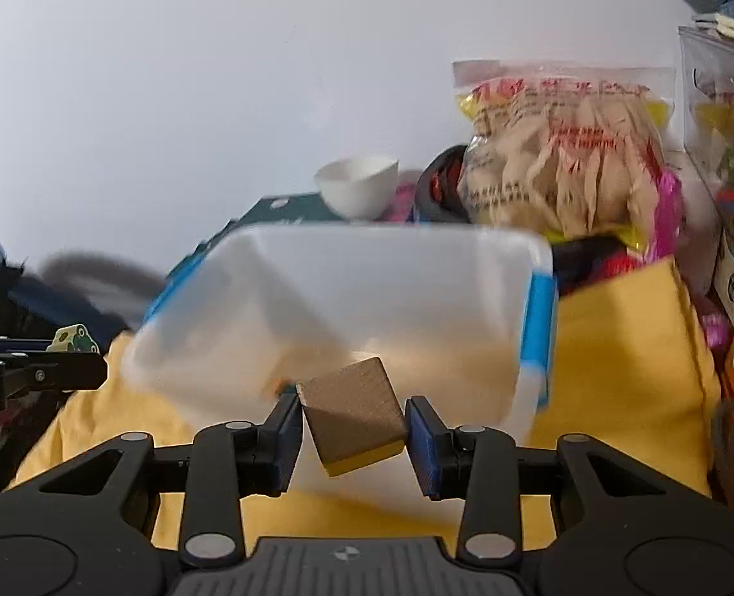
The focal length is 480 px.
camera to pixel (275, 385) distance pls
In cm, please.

45.2 centimetres

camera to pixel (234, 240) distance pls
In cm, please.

40.7 centimetres

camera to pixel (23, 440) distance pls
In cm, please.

60.3 centimetres

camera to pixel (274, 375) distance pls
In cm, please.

46.2 centimetres

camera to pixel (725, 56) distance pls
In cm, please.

26.6 centimetres

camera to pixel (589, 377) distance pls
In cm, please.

34.2 centimetres

